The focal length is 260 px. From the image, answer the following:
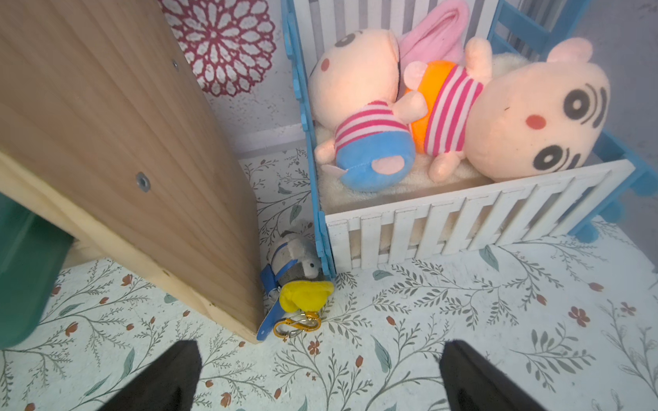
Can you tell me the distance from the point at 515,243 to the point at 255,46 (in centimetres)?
41.9

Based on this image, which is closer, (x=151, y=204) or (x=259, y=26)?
(x=151, y=204)

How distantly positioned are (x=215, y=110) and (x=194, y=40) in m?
0.101

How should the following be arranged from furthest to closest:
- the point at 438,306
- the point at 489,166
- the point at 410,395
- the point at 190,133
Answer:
the point at 438,306
the point at 489,166
the point at 410,395
the point at 190,133

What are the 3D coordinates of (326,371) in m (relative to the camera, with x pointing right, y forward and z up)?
(-0.002, 0.259, -0.153)

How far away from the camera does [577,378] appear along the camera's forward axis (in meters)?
0.237

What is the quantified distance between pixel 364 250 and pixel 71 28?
25.5 centimetres

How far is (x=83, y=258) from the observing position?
11.9 cm

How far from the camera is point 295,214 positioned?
0.372 metres

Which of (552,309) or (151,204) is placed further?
(552,309)

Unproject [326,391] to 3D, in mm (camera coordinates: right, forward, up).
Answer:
(-2, 250, -166)

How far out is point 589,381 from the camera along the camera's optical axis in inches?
9.27

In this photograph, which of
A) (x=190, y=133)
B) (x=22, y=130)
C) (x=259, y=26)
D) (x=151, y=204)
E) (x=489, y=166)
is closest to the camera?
(x=22, y=130)

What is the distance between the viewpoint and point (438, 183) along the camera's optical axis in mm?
294

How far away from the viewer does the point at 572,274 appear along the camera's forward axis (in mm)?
287

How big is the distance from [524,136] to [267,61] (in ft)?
1.128

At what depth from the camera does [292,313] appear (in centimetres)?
28.4

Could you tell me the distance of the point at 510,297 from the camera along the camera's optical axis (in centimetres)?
28.1

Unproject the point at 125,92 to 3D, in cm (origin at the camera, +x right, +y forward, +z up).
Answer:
(-11.1, 14.0, 5.8)

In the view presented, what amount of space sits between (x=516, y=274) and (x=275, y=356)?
0.272 metres

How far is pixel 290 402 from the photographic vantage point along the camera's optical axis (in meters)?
0.248

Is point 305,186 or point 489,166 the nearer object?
point 489,166

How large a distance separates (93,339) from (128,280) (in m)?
0.070
